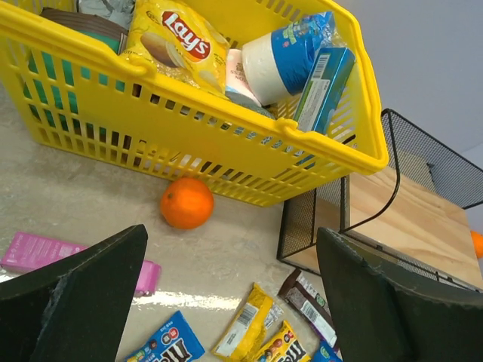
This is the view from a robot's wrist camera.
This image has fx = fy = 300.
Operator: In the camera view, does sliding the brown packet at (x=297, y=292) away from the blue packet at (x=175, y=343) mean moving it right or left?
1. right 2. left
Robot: 1. right
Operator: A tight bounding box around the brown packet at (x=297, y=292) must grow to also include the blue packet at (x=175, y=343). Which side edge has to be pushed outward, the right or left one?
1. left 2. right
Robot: 1. left
